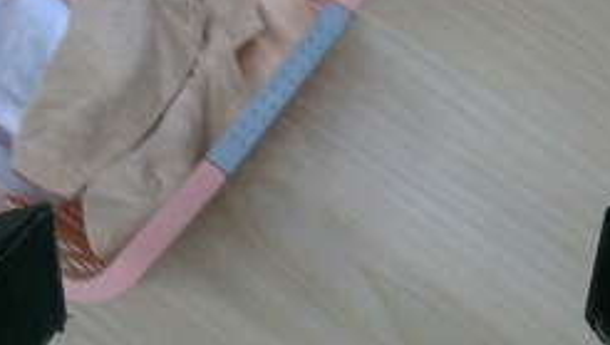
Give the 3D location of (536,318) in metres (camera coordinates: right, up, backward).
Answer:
(0.115, -0.073, -0.273)

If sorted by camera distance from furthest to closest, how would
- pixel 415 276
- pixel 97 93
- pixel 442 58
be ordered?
pixel 442 58 > pixel 415 276 > pixel 97 93

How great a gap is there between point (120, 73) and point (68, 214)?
0.07 metres

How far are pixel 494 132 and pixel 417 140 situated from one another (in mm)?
43

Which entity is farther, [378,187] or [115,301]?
[378,187]

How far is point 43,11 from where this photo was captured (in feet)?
0.88

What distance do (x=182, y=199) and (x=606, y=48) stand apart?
26.2 cm

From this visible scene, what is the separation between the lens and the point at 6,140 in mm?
249

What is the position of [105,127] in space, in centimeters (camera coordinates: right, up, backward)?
(-8.7, 1.9, -23.1)

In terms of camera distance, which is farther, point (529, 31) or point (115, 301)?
point (529, 31)

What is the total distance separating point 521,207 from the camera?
11.28 inches

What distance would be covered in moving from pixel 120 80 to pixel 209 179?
0.08 metres

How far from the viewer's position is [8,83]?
24.6cm

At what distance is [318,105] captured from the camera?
0.945ft

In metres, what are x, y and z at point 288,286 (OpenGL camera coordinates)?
(-0.008, -0.056, -0.263)

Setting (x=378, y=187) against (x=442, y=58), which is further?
(x=442, y=58)

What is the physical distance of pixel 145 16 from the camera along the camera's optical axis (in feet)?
0.84

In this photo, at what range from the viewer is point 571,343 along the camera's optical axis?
0.890 feet

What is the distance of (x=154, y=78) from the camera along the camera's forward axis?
0.811 ft

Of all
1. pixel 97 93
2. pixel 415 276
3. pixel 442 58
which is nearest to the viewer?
pixel 97 93

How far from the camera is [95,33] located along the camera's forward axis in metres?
0.26

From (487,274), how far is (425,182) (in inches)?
2.18

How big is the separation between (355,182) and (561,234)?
11.0 cm
